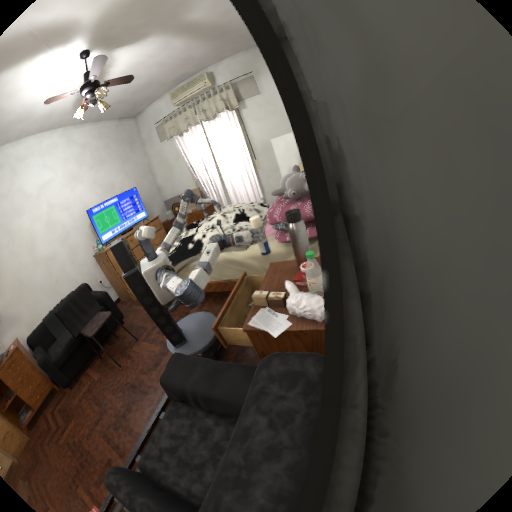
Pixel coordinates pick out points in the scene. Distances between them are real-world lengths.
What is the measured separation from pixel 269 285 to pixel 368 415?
89.8cm

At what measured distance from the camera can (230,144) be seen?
3079 mm

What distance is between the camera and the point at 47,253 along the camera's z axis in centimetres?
179.0

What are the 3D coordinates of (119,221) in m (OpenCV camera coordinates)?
(-2.222, -0.562, 2.765)

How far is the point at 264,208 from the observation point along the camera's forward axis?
94.85 inches

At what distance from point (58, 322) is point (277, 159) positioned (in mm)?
4087

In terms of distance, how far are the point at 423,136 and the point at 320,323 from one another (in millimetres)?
689

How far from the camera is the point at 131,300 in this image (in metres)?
2.75

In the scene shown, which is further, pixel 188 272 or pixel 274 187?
pixel 274 187

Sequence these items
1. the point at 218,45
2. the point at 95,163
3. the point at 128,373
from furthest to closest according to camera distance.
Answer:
1. the point at 95,163
2. the point at 218,45
3. the point at 128,373

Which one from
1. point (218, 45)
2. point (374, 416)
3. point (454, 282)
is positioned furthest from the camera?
point (218, 45)

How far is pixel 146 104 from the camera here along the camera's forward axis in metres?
2.91

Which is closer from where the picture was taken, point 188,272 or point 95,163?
point 188,272

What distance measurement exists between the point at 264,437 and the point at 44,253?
3.34m

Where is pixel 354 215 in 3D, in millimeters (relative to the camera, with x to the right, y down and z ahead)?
(670, -275, 1254)

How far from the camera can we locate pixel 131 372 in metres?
1.47

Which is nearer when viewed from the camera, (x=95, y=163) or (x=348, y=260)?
(x=348, y=260)

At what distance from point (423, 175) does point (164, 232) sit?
3.82 metres

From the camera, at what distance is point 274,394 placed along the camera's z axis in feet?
1.40

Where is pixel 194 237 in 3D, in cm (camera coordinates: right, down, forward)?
(-64.9, -19.5, 207.3)

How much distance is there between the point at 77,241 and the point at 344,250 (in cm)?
379.4

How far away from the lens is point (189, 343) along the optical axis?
1.32 metres

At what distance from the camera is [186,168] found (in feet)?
11.90
